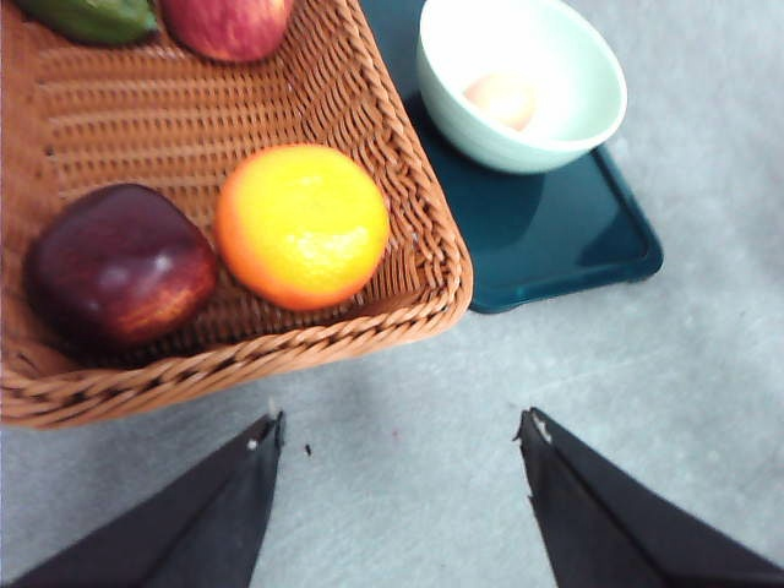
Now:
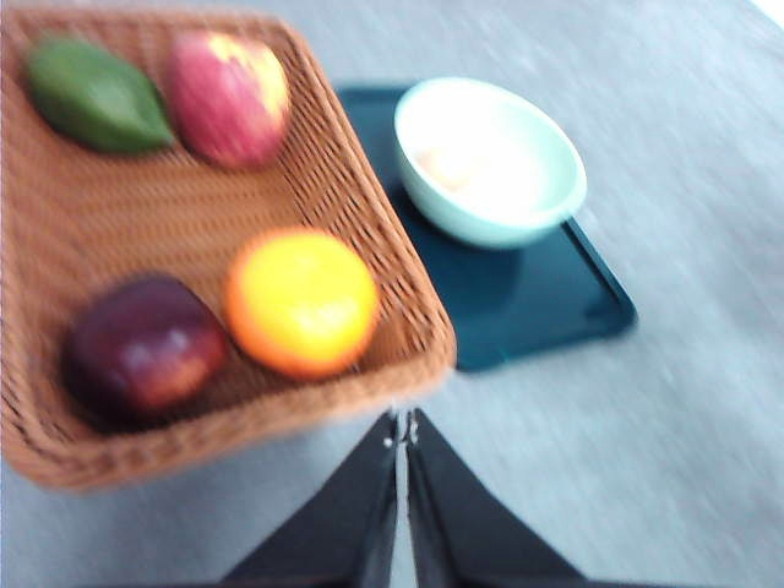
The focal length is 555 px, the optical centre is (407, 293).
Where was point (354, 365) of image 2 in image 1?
[358, 299]
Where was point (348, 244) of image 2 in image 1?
[356, 160]
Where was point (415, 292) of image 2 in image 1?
[432, 221]
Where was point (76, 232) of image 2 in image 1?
[46, 128]
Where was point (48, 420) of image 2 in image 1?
[10, 348]
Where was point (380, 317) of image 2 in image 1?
[389, 247]
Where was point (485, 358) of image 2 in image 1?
[499, 295]
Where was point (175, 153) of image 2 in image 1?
[160, 43]
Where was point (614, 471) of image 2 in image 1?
[625, 420]
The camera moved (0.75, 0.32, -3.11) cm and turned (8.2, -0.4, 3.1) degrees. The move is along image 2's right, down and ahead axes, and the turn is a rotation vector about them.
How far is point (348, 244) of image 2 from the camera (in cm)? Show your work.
Match in image 1: (356, 160)
Lens distortion: small
Corrected for the turn = (356, 160) rotated by (-8.2, 0.4, -3.1) degrees = (356, 245)
Shift in x = 356 − 348 = 8 px, too small to triangulate
Depth ≈ 33.5 cm
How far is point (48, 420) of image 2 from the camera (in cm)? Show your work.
Match in image 1: (10, 348)
Lens distortion: small
Corrected for the turn = (10, 348) rotated by (-8.2, 0.4, -3.1) degrees = (11, 451)
Shift in x = 11 − 48 = -37 px
Pixels from centre = 11 − 407 = -396 px
Depth = (focal length × move right − pixels from centre × move ahead) ÷ shift = (555 × 0.75 − (-396) × (-3.11)) ÷ (-37) = (416.25 − 1231.56) ÷ (-37) = -815.31 ÷ (-37) = 22.0 cm
